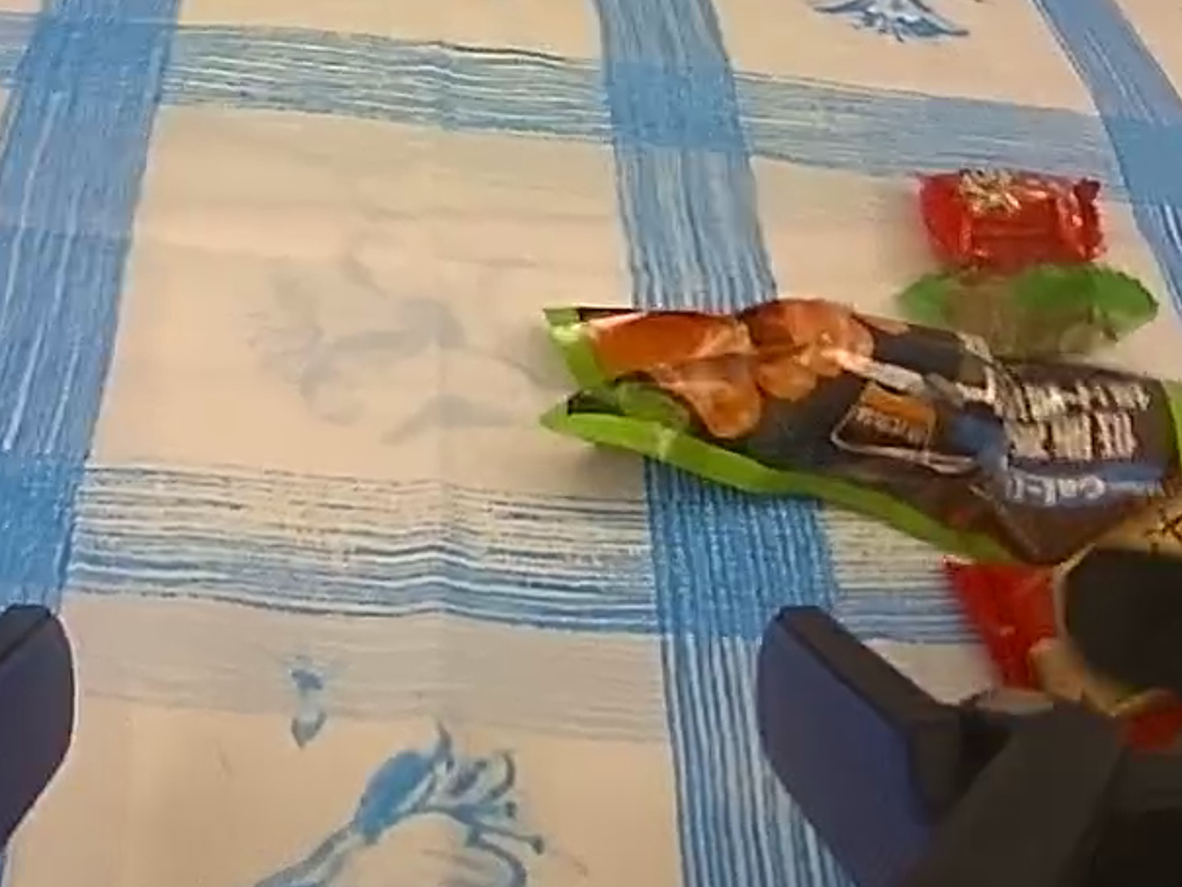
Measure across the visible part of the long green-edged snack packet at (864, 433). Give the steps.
Real span ≈ 3.1 cm
Endpoints: (847, 507), (891, 322)
Apparent span = √((891 − 847)² + (507 − 322)²) = 190 px
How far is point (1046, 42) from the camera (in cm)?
33.5
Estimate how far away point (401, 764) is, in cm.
18.9
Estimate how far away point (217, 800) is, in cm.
18.2
